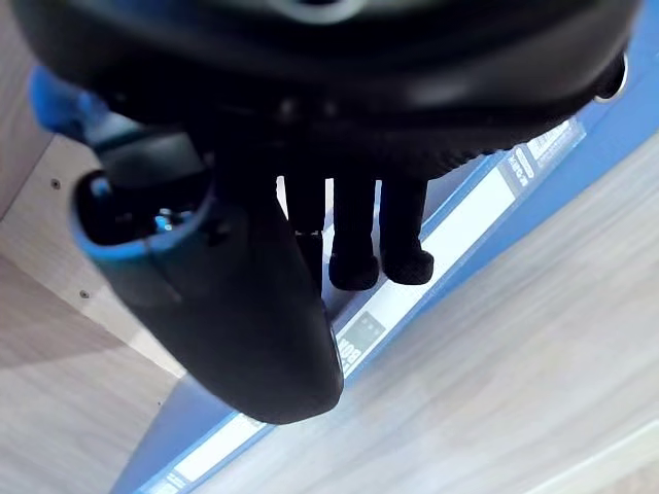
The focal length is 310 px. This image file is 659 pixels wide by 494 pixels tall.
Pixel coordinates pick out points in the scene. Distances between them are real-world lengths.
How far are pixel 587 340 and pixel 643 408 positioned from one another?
3.2 cm

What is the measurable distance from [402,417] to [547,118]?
160 mm

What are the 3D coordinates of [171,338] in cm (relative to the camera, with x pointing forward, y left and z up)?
(6.5, 3.4, -1.9)

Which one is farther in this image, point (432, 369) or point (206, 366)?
point (432, 369)

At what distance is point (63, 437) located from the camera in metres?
0.367

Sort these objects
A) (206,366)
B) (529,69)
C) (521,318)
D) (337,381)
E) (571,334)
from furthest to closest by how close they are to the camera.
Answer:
(521,318), (571,334), (337,381), (206,366), (529,69)

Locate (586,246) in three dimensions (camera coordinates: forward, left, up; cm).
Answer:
(15.9, -12.9, 0.1)

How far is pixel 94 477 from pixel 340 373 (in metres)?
0.455

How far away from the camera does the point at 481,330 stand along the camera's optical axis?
0.170m

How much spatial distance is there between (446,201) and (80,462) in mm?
499

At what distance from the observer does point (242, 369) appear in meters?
0.073

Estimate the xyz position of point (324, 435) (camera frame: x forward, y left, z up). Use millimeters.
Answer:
(205, 6, -124)

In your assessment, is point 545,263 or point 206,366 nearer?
point 206,366

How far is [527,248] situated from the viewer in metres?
0.187

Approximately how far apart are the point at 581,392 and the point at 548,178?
0.114 m

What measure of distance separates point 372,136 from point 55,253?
59.1 cm

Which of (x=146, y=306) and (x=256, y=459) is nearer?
(x=146, y=306)

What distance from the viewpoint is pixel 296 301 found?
0.069 m

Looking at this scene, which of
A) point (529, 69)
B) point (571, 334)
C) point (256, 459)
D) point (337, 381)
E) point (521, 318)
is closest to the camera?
point (529, 69)

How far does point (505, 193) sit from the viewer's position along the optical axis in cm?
17.5

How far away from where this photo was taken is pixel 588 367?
0.120 metres

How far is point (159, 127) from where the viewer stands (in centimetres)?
4.8

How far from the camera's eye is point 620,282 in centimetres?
13.3
